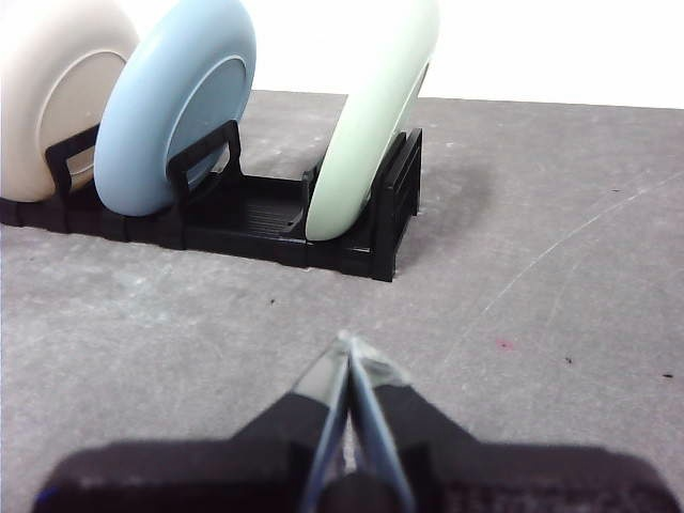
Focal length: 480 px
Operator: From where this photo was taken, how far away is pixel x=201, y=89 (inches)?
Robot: 13.7 in
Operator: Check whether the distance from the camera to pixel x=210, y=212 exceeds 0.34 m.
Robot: Yes
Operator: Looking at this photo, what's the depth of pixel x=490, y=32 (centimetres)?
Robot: 68.7 cm
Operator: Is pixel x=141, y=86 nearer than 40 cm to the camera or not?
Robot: Yes
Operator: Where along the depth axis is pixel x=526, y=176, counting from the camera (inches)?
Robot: 19.7 in
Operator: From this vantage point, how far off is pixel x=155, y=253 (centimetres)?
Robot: 40.1 cm
